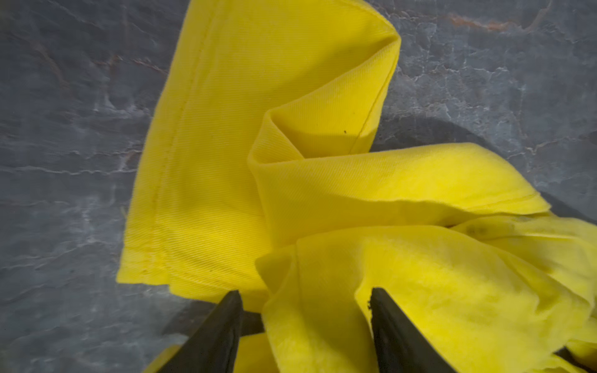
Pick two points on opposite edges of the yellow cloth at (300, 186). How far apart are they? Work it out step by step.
Actual span ≈ 26.5 cm
Edge pixels: (135, 186), (530, 186)
Span in the image = 530 - 135 = 395 px
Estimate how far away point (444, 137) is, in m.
0.16
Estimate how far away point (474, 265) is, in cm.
11.8
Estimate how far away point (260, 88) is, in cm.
13.0
